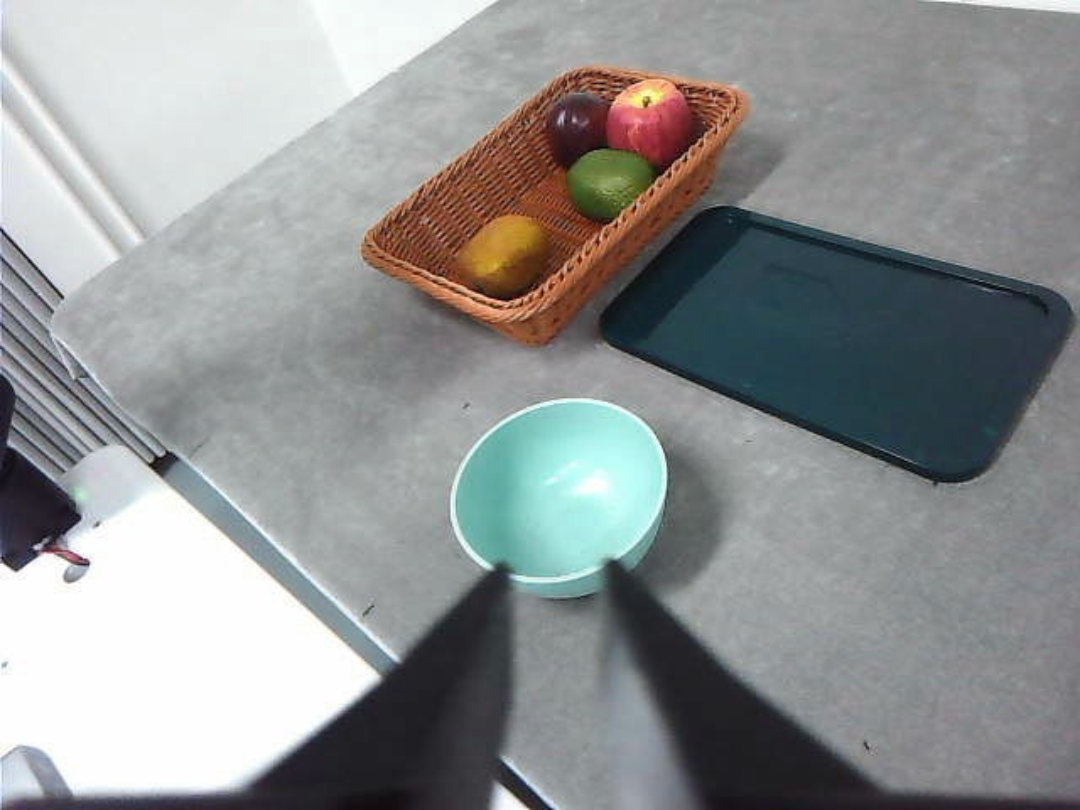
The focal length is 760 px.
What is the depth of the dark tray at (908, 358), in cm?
51.4
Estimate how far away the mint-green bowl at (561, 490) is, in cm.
40.7
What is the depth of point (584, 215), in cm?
61.8
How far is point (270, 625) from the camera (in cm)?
46.2
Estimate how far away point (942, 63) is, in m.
0.674
